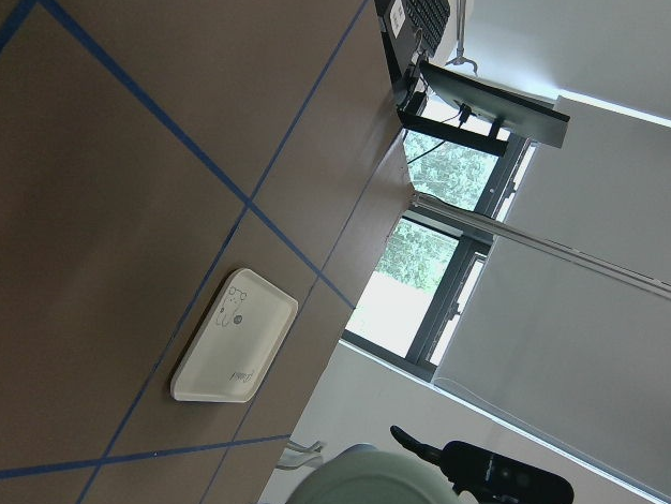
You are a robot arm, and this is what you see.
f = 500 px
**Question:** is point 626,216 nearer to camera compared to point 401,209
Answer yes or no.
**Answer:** no

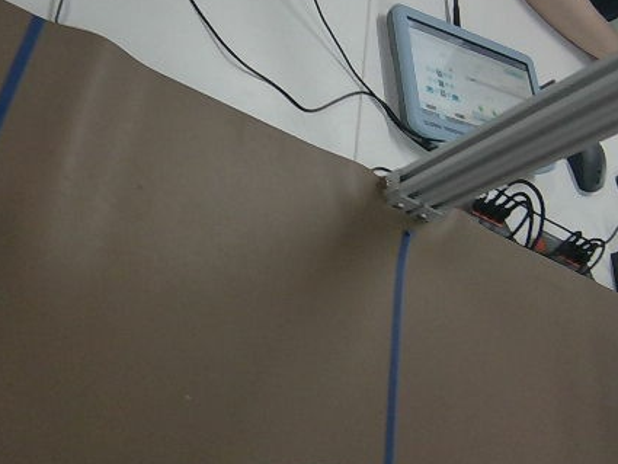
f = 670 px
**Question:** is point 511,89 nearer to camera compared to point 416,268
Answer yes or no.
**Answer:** no

